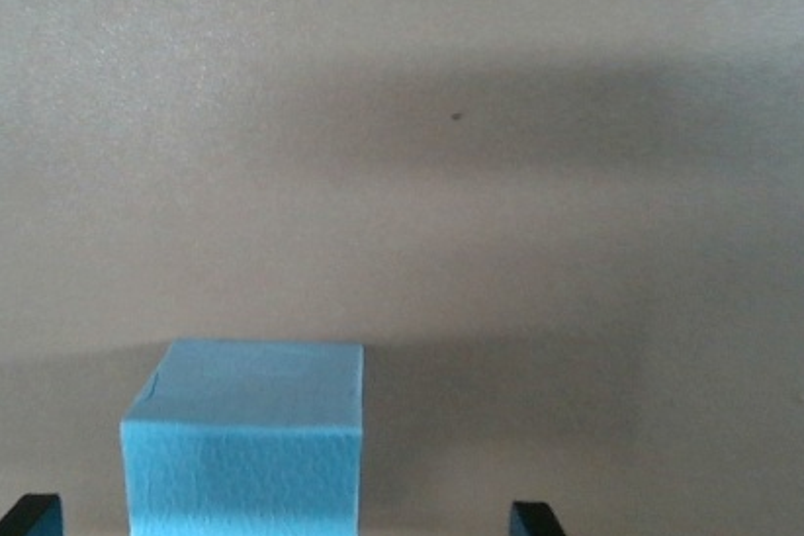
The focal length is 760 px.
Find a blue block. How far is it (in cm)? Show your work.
Position in the image: (243, 431)
Endpoints: (128, 488), (357, 493)
Apparent size = sqrt((357 - 128)^2 + (493 - 488)^2) = 229 px
Actual size ≈ 5.4 cm
Distance = focal length * actual size / apparent size = 760 * 5.4 / 229 = 17.9 cm
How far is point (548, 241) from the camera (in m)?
0.226
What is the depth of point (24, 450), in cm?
24.1
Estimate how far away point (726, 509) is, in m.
0.242
